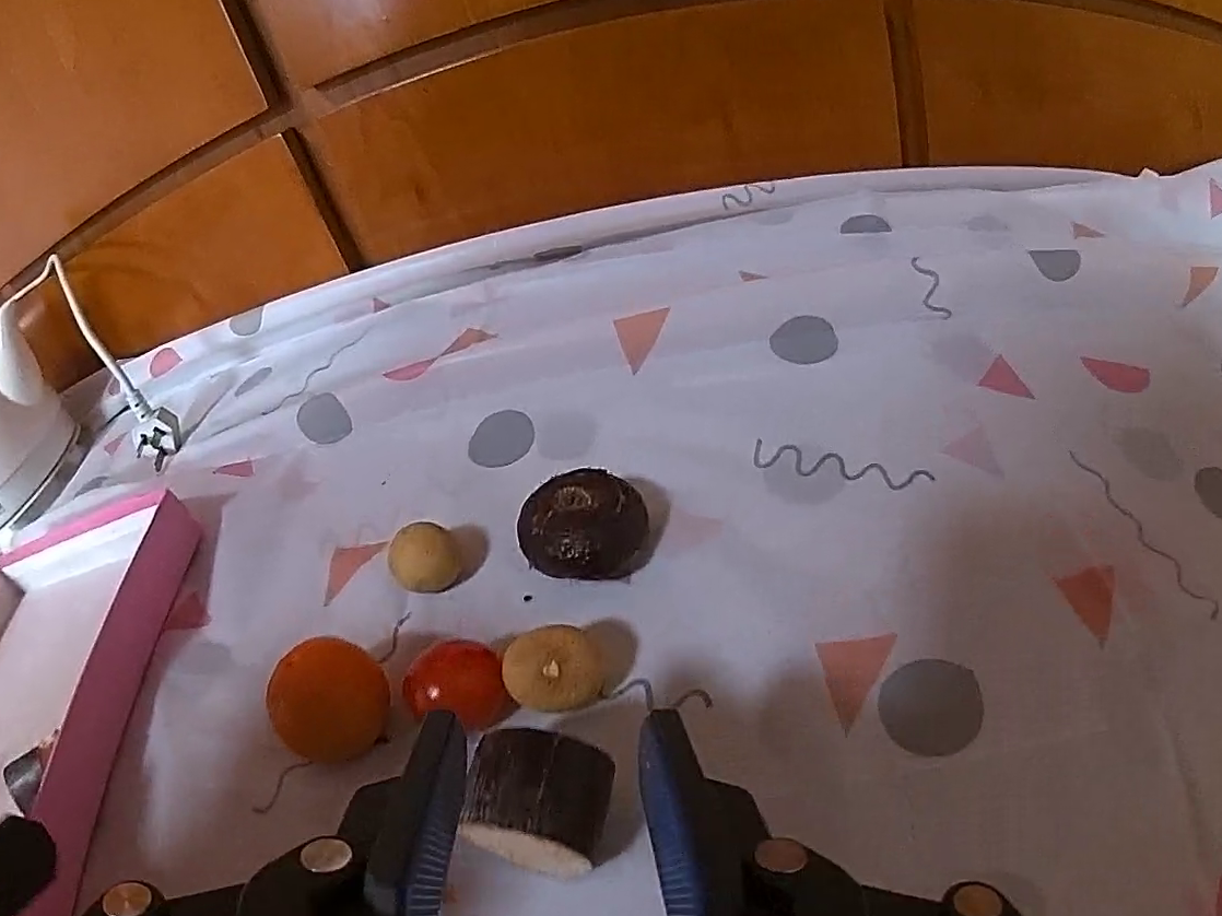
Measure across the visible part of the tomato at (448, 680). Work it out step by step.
True size ≈ 3.0 cm
Edges: (409, 670), (507, 695)
Apparent size = sqrt((507 - 409)^2 + (695 - 670)^2) = 101 px
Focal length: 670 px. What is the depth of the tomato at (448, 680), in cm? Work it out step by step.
Distance from the camera = focal length * true size / apparent size = 670 * 3.0 / 101 = 19.9 cm
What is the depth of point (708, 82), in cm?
31.9
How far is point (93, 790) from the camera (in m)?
0.196
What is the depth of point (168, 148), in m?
0.355
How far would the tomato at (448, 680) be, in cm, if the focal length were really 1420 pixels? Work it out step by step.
Distance from the camera = focal length * true size / apparent size = 1420 * 3.0 / 101 = 42.2 cm
